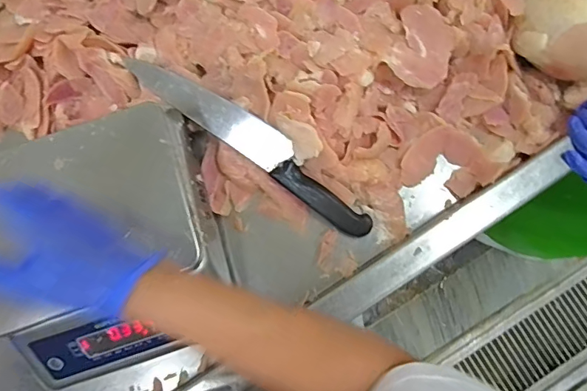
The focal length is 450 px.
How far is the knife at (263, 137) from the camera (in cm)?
56.8
